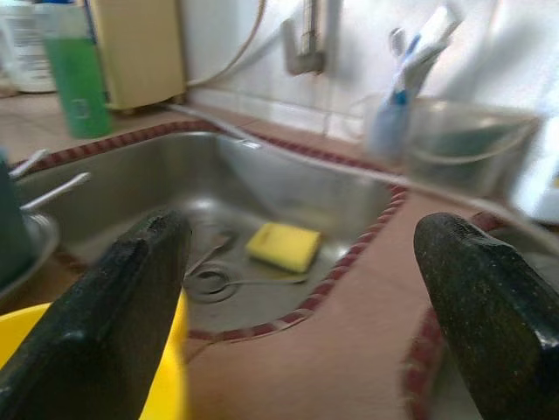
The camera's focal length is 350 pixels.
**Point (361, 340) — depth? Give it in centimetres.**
21.7

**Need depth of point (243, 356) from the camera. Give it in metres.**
0.206

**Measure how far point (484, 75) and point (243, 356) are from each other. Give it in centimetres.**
40.7

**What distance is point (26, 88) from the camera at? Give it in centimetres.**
73.9

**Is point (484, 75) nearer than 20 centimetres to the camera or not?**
No.

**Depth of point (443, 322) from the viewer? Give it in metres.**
0.085

